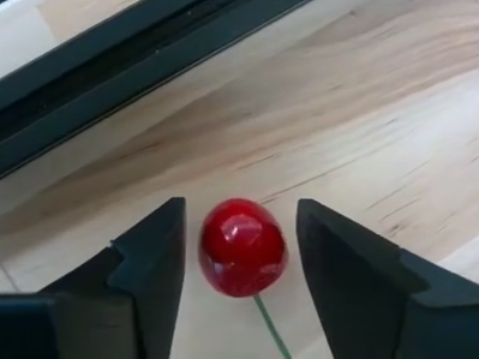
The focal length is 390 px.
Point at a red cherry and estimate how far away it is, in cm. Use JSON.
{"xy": [243, 247], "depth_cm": 10.4}
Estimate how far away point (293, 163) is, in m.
0.13
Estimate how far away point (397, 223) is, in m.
0.13
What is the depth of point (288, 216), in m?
0.13
